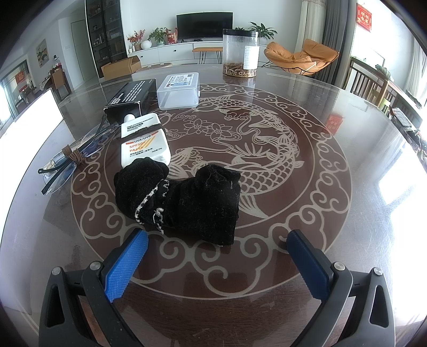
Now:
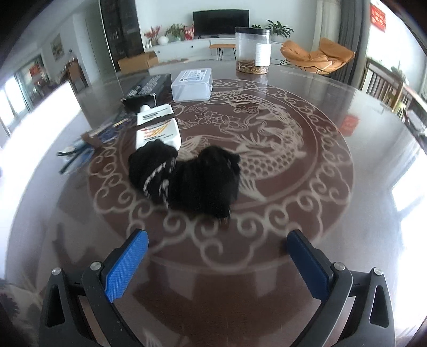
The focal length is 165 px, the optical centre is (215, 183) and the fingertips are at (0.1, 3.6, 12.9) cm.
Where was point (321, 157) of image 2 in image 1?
[318, 166]
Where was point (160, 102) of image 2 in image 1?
[145, 111]
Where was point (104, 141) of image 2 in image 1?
[87, 155]
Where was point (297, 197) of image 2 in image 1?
[299, 210]
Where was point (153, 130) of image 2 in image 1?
[140, 143]
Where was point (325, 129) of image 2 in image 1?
[320, 134]
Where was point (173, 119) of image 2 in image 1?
[160, 130]
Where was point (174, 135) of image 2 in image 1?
[163, 150]
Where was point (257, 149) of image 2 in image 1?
[253, 161]
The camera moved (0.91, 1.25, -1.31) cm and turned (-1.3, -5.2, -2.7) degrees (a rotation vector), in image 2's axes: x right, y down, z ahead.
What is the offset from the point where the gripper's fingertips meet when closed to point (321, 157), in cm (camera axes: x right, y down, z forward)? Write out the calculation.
Same point in image 1: (318, 166)
Lens distortion: large, but it mostly cancels out here
Without the rotation = (318, 166) rotated by (1.3, 5.2, 2.7) degrees = (341, 167)
Disparity in x = 341 - 321 = 20 px
Pixels from centre = 341 - 215 = 126 px
Depth = (focal length * move right - pixels from centre * move ahead) / disparity = (165 * 0.91 - 126 * (-1.31)) / 20 = (150.15 - (-165.06)) / 20 = 315.21 / 20 = 15.8 cm
Right of the camera ~ 12.0 cm
Down from the camera ~ -2.9 cm
Offset = (right, down, depth) - fingertips = (12.0, -2.9, 15.8) - (0.1, 3.6, 12.9) = (11.9, -6.5, 2.9) cm
Would closing now pinch that exact spot? no
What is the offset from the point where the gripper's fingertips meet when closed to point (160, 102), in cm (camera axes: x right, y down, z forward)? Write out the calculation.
Same point in image 1: (145, 111)
Lens distortion: too large to triangulate
Depth ~ 23.1 cm
Right of the camera ~ -8.9 cm
Down from the camera ~ -12.9 cm
Offset = (right, down, depth) - fingertips = (-8.9, -12.9, 23.1) - (0.1, 3.6, 12.9) = (-9.0, -16.5, 10.2) cm
Would closing now pinch that exact spot? no
